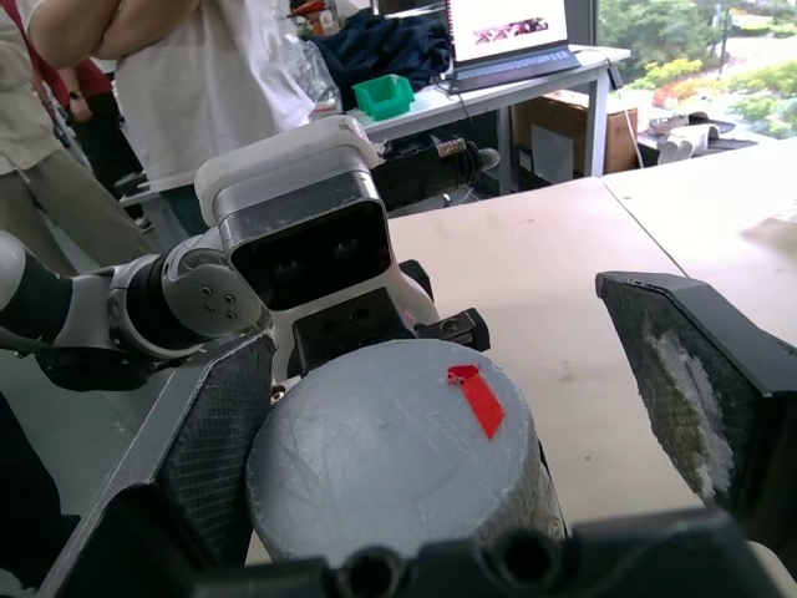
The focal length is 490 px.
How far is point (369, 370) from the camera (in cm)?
9.8
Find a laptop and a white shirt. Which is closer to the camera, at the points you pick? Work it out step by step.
Laptop: at (507, 40), depth ≈ 128.3 cm
White shirt: at (208, 90), depth ≈ 92.0 cm
Compare the depths: 92.0 < 128.3
Closer to the camera: white shirt
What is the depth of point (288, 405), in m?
0.088
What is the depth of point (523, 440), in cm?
7.9
